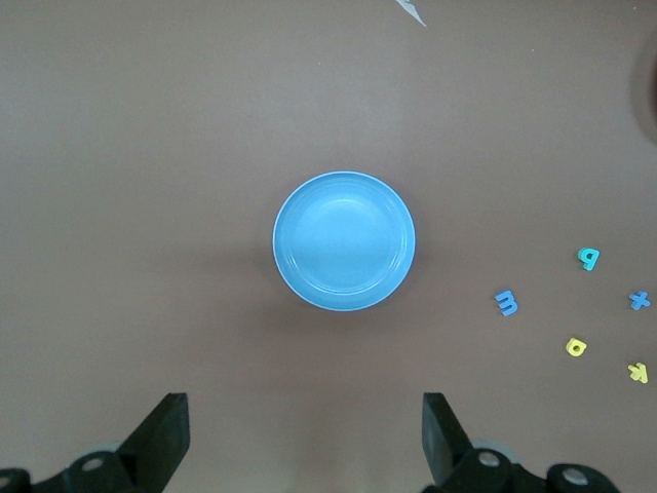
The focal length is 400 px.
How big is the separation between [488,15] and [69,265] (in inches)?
26.80

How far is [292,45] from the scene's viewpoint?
1.720 ft

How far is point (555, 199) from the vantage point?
567mm

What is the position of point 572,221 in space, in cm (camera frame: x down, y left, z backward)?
(-4.3, -34.9, -57.3)

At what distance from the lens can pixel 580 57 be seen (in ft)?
1.74

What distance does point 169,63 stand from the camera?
52.6 cm

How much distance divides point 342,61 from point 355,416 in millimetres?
526

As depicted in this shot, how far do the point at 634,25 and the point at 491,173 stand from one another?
0.26 metres

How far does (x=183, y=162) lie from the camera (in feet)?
1.81

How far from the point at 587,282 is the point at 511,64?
13.25 inches

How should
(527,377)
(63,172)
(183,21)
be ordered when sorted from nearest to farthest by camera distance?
(183,21)
(63,172)
(527,377)

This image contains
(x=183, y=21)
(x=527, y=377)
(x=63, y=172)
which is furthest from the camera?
(x=527, y=377)

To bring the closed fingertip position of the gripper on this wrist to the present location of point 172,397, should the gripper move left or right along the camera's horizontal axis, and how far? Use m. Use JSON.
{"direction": "left", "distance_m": 0.050}

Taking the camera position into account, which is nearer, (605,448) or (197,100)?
(197,100)

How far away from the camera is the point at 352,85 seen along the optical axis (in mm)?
535

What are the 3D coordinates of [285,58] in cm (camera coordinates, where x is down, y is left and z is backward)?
(-25.7, 6.1, -52.7)

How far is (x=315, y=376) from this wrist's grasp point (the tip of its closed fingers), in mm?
470

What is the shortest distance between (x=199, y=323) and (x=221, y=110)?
0.31m

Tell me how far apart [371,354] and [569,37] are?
0.52 m

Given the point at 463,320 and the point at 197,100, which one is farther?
the point at 463,320

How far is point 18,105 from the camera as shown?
0.54 meters

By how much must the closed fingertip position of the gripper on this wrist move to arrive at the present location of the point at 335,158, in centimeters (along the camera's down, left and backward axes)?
(-19.0, -1.5, -39.0)

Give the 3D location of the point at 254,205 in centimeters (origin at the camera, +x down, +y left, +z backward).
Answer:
(-6.4, 11.0, -56.5)

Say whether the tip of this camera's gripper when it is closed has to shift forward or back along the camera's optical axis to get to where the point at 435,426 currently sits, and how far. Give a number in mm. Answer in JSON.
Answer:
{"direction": "back", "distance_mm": 35}

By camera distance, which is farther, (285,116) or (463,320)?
(463,320)

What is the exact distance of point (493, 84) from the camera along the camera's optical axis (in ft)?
1.76

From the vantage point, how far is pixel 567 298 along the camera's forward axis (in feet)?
1.96
